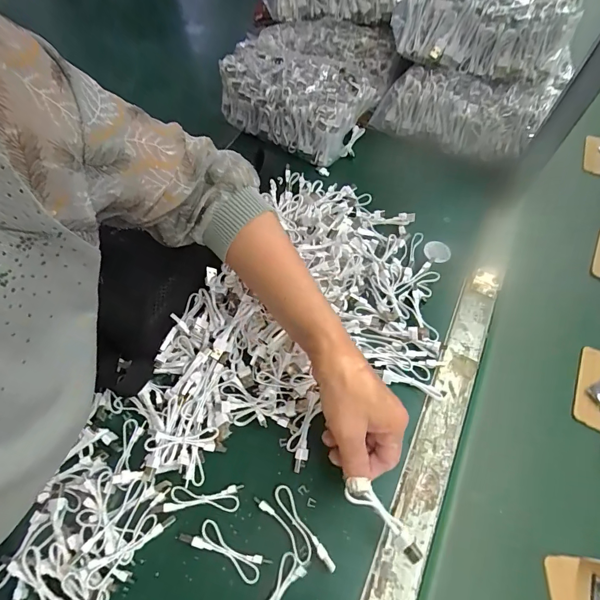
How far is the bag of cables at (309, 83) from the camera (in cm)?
61.2
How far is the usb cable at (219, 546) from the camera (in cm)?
33.8
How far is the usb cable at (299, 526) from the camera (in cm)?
34.4
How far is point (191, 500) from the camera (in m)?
0.35
